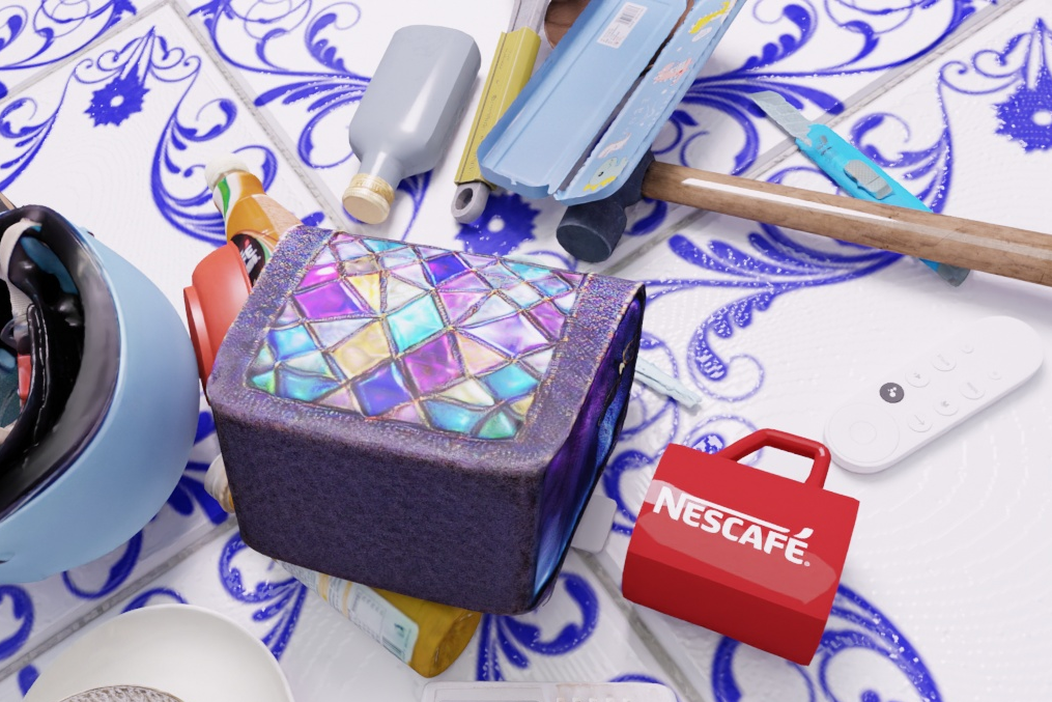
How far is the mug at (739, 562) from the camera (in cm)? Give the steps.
Edge pixels: (781, 431), (710, 630)
True size ~ 11.1 cm
Size in pixels = sqrt((781 - 710)**2 + (630 - 431)**2) = 211 px
Focal length ~ 950 px
Depth = focal length * true size / size in pixels = 950 * 11.1 / 211 = 50.0 cm
